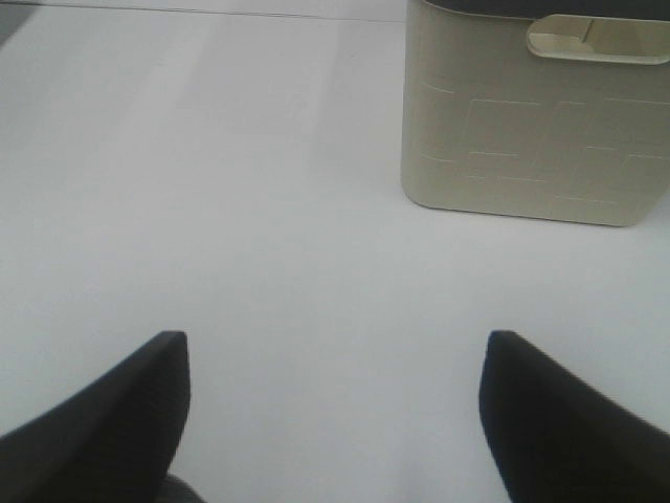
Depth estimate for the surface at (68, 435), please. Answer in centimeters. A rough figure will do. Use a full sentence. Looking through the camera, the surface at (68, 435) is about 8 centimeters away.
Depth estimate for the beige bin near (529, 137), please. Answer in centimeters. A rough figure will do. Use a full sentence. Looking through the camera, the beige bin near (529, 137) is about 40 centimeters away.
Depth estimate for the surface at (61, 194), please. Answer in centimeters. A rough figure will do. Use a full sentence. Looking through the camera, the surface at (61, 194) is about 49 centimeters away.
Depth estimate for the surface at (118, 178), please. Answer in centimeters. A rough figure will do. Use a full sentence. Looking through the camera, the surface at (118, 178) is about 51 centimeters away.
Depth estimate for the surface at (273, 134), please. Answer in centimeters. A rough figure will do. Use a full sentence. Looking through the camera, the surface at (273, 134) is about 55 centimeters away.
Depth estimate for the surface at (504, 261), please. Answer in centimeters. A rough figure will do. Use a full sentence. Looking through the camera, the surface at (504, 261) is about 45 centimeters away.
